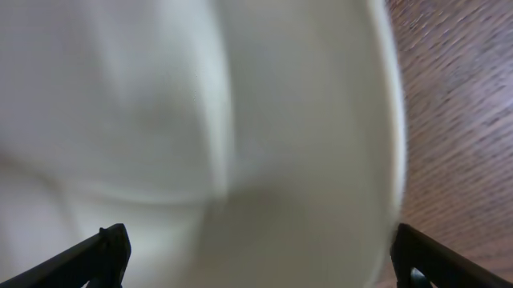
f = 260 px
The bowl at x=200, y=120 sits 5.0 centimeters from the gripper's fingertips.
